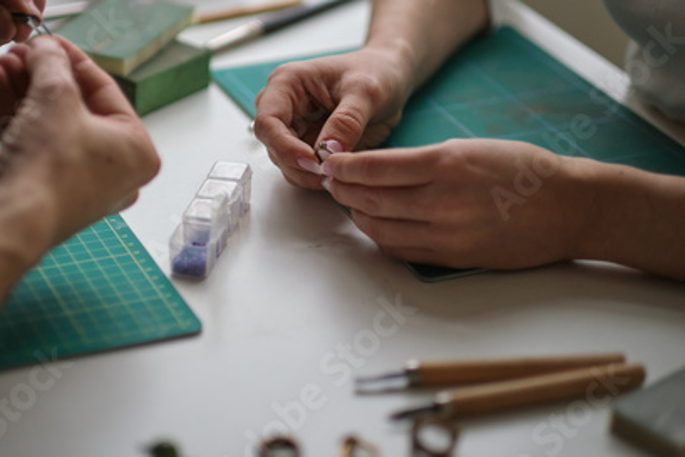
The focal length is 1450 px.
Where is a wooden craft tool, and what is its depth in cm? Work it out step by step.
Position in the image: (478, 370)
Endpoints: (357, 380), (622, 357)
Span in the image = sqrt((622 - 357)^2 + (380 - 357)^2) = 266 px
Real span ≈ 13.8 cm
Distance = focal length * real span / span in the image = 1450 * 13.8 / 266 = 75.2 cm
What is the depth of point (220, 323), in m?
0.789
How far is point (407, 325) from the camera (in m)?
0.799
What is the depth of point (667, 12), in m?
0.964
